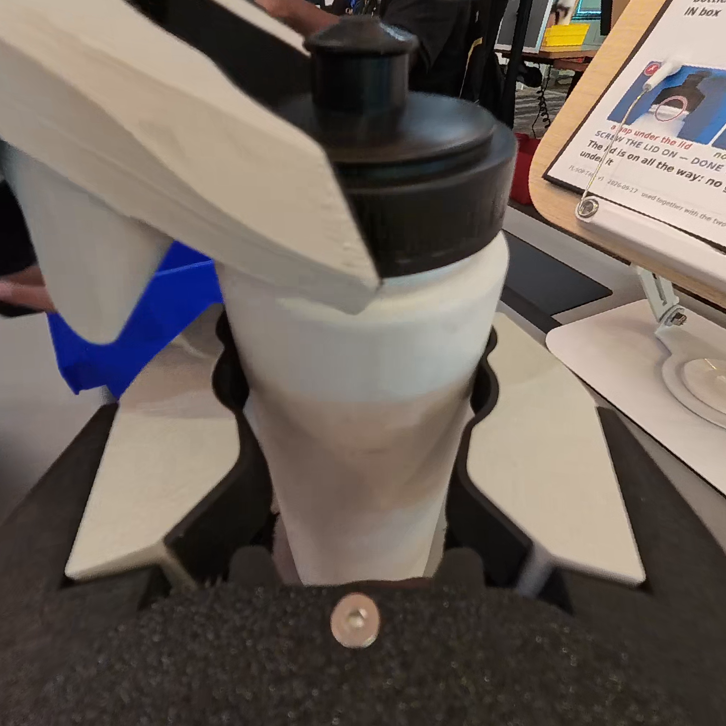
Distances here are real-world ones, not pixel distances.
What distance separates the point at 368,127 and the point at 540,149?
27.4 centimetres

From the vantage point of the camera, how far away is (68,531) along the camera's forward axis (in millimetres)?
63

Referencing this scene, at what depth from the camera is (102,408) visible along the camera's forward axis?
8.5 centimetres

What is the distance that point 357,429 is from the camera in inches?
3.81

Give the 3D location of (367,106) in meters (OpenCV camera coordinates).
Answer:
(0.001, -0.048, 0.072)

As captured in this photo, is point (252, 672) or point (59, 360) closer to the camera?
point (252, 672)

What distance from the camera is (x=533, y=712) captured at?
0.145 feet

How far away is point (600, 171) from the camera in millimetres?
247

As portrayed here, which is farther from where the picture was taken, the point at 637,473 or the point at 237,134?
the point at 637,473

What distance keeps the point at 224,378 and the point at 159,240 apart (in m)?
0.040

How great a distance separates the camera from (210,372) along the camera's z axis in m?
0.094

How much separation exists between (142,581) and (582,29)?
3.289 meters

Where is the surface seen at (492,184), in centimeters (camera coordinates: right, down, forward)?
(2.3, -3.2, 7.0)

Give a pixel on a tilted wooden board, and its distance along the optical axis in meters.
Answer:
(620, 38), 0.250 meters

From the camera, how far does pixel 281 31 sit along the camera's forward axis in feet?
0.351

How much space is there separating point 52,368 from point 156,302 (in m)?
0.149

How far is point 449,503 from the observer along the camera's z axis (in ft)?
0.257
